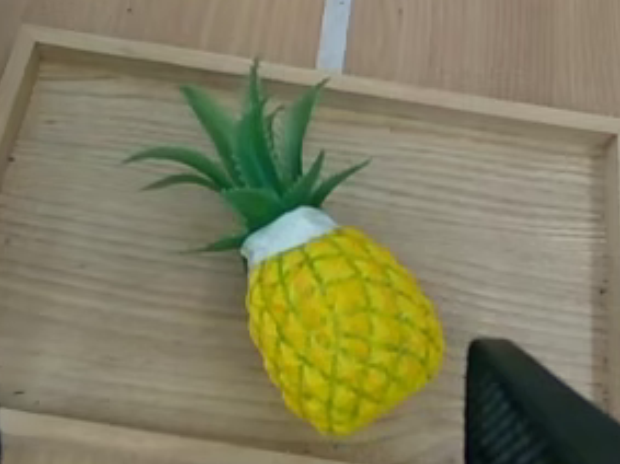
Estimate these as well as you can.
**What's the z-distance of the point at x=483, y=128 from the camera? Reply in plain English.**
Somewhere near 35.7 cm.

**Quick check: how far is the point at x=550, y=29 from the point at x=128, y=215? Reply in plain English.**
21.2 cm

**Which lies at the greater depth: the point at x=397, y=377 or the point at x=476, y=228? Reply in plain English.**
Farther: the point at x=476, y=228

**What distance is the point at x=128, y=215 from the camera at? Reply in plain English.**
I'd estimate 33.8 cm.

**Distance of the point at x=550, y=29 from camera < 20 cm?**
Nope

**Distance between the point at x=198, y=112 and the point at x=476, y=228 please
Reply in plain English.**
They're about 12.4 cm apart.

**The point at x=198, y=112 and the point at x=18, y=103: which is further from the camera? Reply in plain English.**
Probably the point at x=18, y=103.

